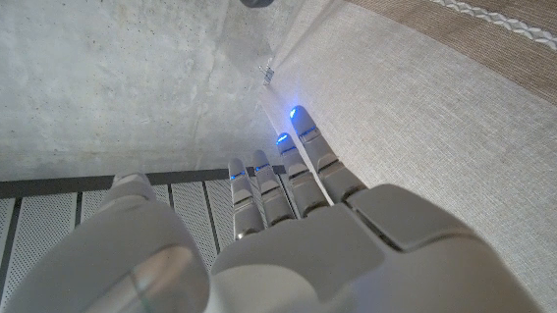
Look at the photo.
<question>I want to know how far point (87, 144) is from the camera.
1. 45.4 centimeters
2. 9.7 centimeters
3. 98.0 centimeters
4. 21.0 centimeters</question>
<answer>3</answer>
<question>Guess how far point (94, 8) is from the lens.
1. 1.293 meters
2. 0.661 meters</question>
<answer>2</answer>
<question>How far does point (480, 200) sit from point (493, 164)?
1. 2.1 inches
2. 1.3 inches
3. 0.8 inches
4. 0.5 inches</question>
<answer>1</answer>
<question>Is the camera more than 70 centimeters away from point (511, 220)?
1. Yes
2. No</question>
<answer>2</answer>
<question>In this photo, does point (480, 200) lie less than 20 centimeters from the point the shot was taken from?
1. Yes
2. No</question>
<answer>2</answer>
